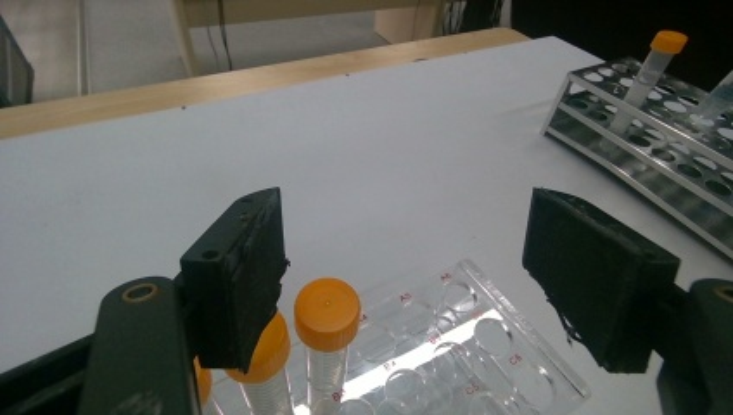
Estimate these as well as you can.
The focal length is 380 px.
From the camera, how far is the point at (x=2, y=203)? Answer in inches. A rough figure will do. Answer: about 12 inches
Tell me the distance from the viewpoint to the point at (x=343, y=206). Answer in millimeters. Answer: about 317 millimeters
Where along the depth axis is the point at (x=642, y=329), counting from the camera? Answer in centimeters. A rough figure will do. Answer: about 7 centimeters
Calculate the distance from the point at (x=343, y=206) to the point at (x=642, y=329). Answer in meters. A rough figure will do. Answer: about 0.26 meters
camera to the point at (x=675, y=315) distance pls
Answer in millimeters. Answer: about 66 millimeters
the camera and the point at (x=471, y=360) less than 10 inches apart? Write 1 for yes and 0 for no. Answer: 1
